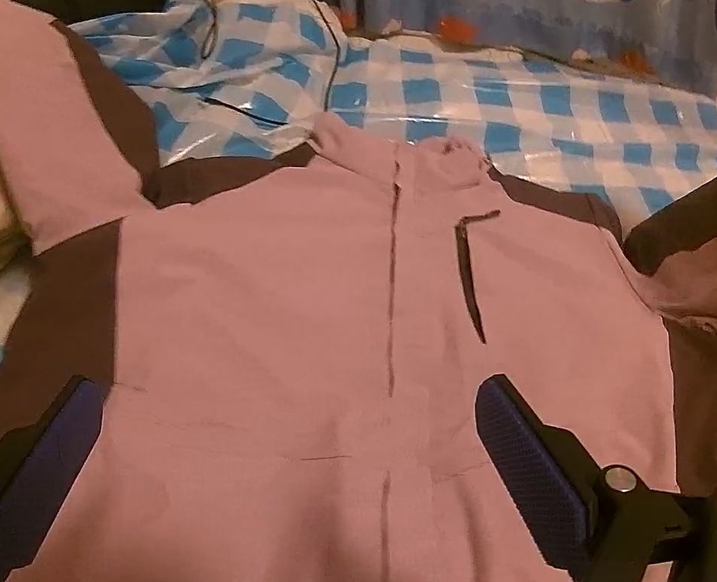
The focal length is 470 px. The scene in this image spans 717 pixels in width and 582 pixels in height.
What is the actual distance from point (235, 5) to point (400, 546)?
27.78 inches

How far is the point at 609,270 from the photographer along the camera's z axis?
1.207 feet

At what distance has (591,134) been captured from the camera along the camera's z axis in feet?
2.029

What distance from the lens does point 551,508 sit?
7.8cm

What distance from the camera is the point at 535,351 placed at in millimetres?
307

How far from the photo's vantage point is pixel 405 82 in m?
0.659

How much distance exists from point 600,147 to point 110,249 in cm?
65.1

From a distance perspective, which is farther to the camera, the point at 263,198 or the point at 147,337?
the point at 263,198

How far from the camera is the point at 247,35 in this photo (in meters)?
0.563

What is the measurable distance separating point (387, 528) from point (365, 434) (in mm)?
61

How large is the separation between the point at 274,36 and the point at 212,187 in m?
0.315

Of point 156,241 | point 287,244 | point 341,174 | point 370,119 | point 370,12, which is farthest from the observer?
point 370,12

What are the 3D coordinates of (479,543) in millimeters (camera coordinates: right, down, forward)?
(65, 126, 204)

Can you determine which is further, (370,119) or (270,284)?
(370,119)

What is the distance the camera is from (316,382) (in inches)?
10.99

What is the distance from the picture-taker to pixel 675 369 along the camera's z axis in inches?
11.06

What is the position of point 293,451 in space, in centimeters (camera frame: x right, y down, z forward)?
(-3.3, 8.8, 24.1)

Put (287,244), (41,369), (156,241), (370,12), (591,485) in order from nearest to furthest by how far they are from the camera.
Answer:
(591,485) < (41,369) < (156,241) < (287,244) < (370,12)

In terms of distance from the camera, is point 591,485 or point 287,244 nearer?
point 591,485

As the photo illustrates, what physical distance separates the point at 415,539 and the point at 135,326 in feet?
0.659

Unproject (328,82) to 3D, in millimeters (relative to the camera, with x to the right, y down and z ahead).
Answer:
(-39, -319, 661)

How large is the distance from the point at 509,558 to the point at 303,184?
357mm

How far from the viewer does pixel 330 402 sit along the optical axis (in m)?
0.270
